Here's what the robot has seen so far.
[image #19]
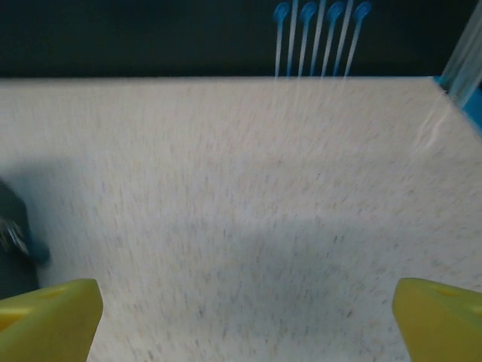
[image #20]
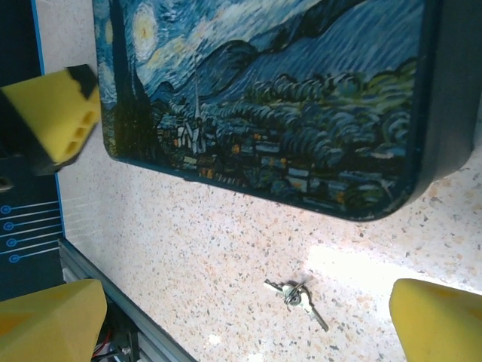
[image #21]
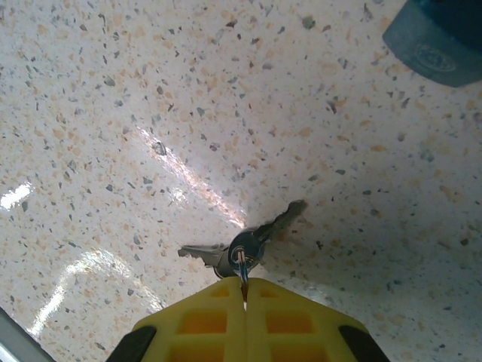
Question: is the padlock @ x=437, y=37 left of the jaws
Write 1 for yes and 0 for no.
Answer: 0

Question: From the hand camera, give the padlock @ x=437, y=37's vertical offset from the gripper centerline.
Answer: 2.9 inches up

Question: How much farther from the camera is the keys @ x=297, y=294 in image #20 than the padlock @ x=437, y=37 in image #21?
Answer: 4.6 inches

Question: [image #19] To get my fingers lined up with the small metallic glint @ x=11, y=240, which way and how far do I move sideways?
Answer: 7.5 inches to the left

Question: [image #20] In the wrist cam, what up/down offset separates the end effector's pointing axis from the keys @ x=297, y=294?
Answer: 2.7 inches down

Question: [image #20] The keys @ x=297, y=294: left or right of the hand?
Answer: Right

